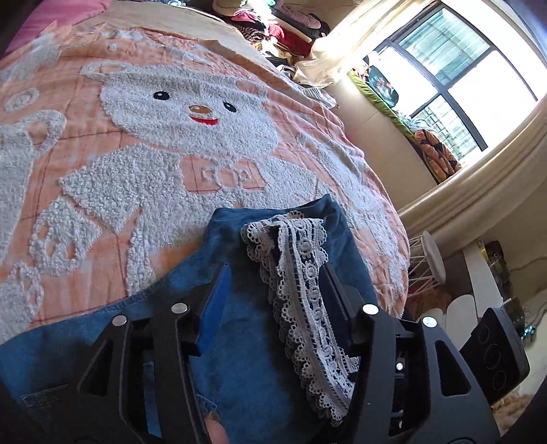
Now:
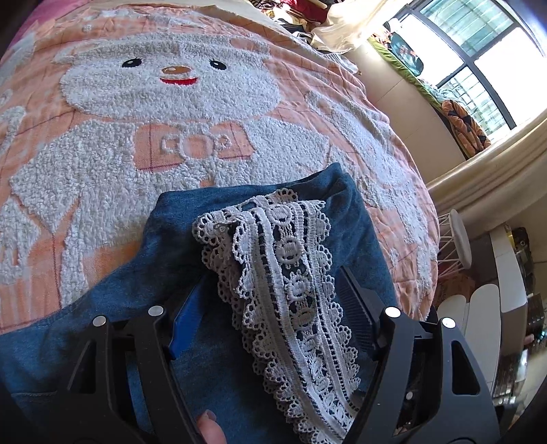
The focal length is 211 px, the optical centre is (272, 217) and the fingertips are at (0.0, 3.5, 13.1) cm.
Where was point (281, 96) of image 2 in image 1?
[279, 138]
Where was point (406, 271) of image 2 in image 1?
[380, 277]
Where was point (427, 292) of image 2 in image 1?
[399, 295]
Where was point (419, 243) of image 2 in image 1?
[390, 256]
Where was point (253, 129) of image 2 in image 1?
[262, 167]
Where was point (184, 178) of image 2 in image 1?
[222, 201]
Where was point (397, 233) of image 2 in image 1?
[371, 247]
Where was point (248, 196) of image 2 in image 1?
[271, 216]
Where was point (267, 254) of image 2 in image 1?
[293, 247]
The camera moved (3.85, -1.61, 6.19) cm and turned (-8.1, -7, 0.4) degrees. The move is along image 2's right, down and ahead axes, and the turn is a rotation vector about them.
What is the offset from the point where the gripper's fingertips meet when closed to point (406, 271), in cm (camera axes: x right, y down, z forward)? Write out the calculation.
Same point in image 1: (380, 277)
Lens distortion: large, but it has little effect on this depth
Without the rotation = (380, 277) rotated by (8.1, 7, -0.4) degrees = (411, 248)
Parallax in y = 248 - 271 = -23 px
Pixels from centre = 248 - 217 = 31 px
Depth = (focal length · move down - pixels from centre · move ahead) / parallax = (211 · (-1.61) - 31 · 6.19) / (-23) = (-339.71 - 191.89) / (-23) = -531.6 / (-23) = 23.1 cm
Right of the camera ≈ 17.6 cm
Down from the camera ≈ 7.1 cm
Offset = (right, down, depth) - fingertips = (17.6, 7.1, 23.1) - (0.0, 3.5, 13.1) = (17.6, 3.6, 10.0) cm
Between the fingers? no
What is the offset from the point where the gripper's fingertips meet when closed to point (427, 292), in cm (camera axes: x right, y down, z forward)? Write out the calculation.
Same point in image 1: (399, 295)
Lens distortion: too large to triangulate
Depth ≈ 23.8 cm
Right of the camera ≈ 23.1 cm
Down from the camera ≈ 11.2 cm
Offset = (right, down, depth) - fingertips = (23.1, 11.2, 23.8) - (0.0, 3.5, 13.1) = (23.1, 7.7, 10.7) cm
Between the fingers? no
